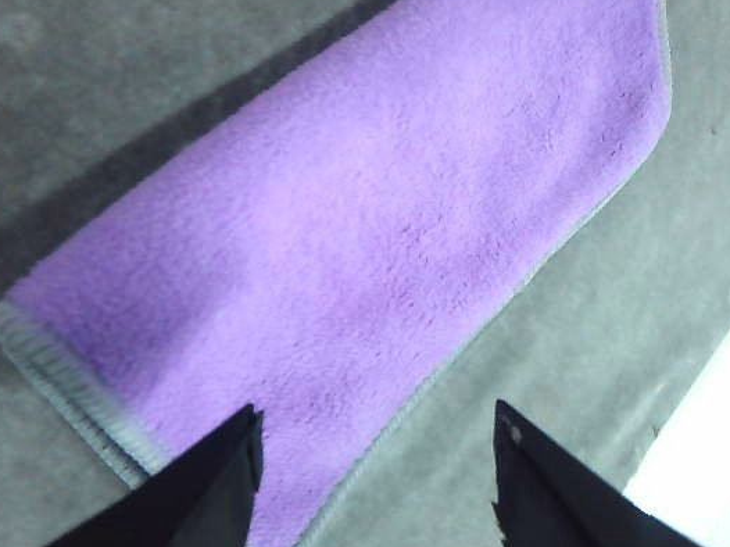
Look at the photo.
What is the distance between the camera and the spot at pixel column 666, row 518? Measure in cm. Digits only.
36.5
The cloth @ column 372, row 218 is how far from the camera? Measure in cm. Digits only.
18.5
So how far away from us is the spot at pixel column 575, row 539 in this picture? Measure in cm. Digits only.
8.1
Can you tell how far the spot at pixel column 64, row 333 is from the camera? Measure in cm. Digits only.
12.8
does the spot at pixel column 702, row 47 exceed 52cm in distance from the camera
No.
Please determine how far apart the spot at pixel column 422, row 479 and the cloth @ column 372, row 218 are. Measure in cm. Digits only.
10.5
